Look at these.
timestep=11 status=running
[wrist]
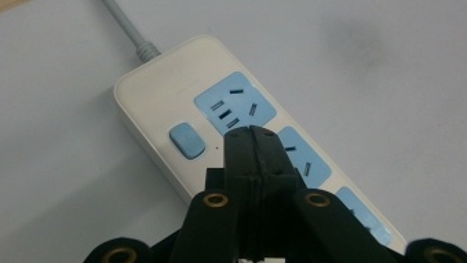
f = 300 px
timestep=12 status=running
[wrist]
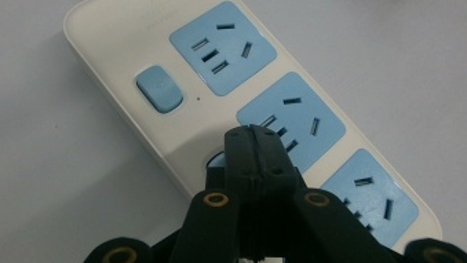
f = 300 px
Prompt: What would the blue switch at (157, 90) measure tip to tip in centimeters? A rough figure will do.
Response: About 2 centimeters.

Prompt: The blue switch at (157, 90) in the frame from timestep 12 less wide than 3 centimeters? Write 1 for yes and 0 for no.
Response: 1

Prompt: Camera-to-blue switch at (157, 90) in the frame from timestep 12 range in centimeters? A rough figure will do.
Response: About 11 centimeters.

